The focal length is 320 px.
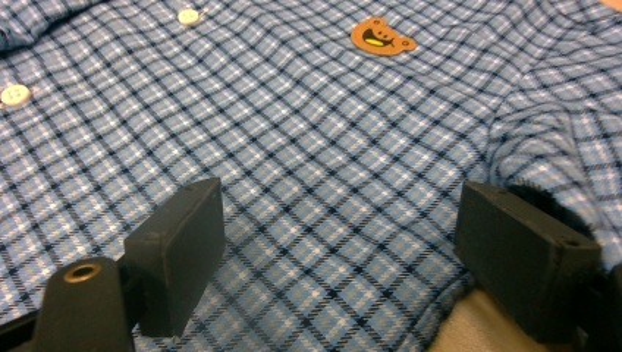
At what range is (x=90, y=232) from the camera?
0.343 feet

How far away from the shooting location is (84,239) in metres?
0.103

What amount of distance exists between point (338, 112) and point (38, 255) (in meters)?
0.114

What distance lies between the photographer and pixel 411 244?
0.100 m

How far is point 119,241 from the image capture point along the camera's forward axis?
0.102 metres

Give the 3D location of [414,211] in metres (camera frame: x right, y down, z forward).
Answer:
(0.036, 0.012, 0.109)

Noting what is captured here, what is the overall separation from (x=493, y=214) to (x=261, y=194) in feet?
0.233

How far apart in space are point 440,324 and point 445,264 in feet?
0.057

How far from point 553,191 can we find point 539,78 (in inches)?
3.19

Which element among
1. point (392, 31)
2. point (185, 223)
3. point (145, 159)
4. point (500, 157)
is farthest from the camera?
point (392, 31)

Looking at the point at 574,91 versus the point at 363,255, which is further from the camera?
the point at 574,91

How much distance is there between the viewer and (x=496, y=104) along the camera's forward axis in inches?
5.04

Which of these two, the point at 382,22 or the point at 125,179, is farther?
the point at 382,22

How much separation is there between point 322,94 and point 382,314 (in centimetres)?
8.6

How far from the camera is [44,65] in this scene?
5.51 inches

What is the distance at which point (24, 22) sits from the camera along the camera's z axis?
0.497ft

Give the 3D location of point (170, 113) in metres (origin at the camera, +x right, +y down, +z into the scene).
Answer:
(-0.056, -0.025, 0.128)

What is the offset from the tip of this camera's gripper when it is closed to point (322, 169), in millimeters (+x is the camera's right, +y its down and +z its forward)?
(-5, -9, 5)

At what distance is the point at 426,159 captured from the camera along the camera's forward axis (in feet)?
0.386

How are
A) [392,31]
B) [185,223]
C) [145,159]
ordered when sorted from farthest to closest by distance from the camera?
[392,31], [145,159], [185,223]

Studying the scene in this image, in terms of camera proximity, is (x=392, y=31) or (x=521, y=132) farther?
(x=392, y=31)

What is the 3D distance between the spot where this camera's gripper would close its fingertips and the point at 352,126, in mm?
30

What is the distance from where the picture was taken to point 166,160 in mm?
118

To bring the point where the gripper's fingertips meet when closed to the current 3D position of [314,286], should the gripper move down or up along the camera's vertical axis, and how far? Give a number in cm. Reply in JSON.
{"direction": "down", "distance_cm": 2.6}

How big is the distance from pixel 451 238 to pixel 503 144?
0.116 ft

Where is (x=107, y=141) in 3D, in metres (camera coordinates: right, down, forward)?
(-0.078, -0.013, 0.122)

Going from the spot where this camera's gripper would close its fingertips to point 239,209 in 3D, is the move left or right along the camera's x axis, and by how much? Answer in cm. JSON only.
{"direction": "left", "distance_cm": 3.3}
